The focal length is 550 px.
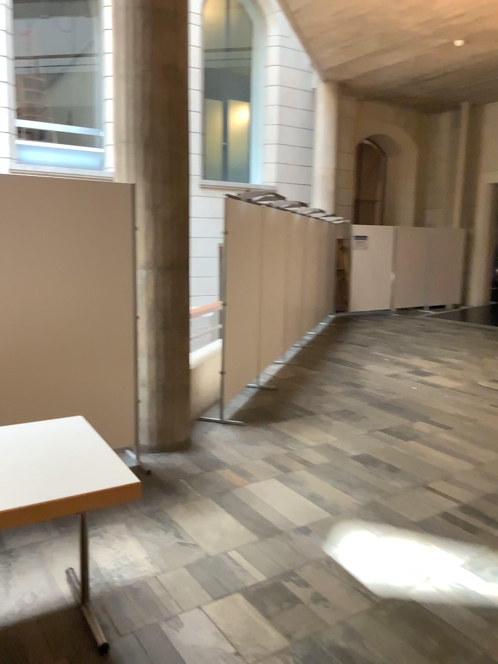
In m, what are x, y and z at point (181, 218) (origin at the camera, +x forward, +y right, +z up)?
(3.94, -0.47, 0.76)

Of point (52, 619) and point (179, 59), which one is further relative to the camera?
point (179, 59)

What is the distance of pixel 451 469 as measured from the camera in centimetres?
390

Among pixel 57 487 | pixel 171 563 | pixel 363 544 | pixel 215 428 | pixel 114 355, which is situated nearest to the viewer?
pixel 57 487

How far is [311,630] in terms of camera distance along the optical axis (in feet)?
7.38

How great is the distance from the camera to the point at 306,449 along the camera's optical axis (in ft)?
14.0

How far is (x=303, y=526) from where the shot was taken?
10.1ft

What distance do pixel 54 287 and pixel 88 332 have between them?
36 centimetres

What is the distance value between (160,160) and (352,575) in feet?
9.29

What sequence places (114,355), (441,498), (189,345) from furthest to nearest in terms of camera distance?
(189,345)
(114,355)
(441,498)

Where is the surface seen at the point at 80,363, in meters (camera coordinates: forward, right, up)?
(3.61, -1.10, -0.25)

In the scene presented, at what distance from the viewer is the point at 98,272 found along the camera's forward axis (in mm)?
3598

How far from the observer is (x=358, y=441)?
442 centimetres

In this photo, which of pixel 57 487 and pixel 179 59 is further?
pixel 179 59

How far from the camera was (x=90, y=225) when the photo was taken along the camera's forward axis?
11.6ft

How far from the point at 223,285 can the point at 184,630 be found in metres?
2.87

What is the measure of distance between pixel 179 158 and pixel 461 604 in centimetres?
313

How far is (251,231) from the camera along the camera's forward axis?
16.0 ft

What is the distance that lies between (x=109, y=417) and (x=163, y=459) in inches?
20.1

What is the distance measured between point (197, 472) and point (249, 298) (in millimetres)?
1782

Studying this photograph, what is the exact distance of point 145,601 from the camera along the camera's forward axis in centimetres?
241

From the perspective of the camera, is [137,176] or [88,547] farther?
[137,176]

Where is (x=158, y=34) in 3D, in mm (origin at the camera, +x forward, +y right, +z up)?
(3717, -604, 1959)
